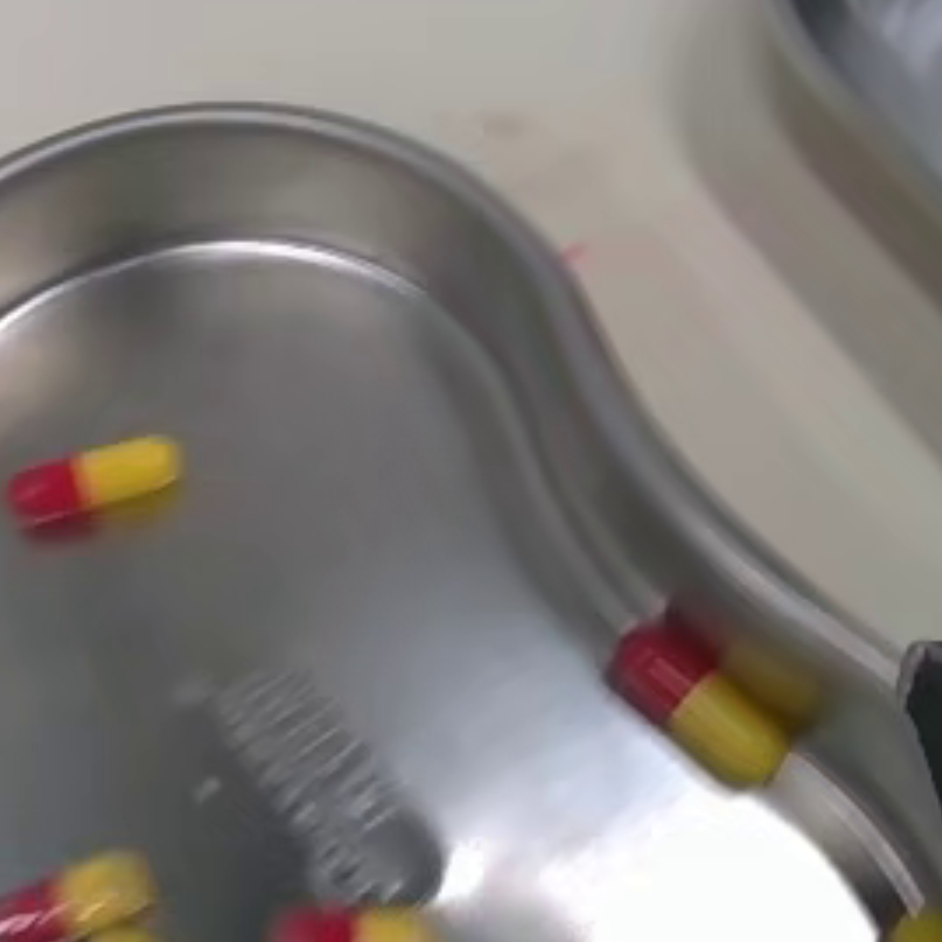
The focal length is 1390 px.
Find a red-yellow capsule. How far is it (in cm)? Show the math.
Location: (670, 677)
Endpoints: (626, 633), (767, 774)
Size in pixels = sqrt((767 - 626)^2 + (774 - 633)^2) = 199 px
Actual size: about 2.2 cm
Depth = focal length * actual size / size in pixels = 1390 * 2.2 / 199 = 15.4 cm
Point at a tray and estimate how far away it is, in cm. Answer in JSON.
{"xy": [309, 677], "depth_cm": 16.8}
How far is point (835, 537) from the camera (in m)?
0.177
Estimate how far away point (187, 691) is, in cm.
16.9
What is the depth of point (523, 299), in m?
0.173
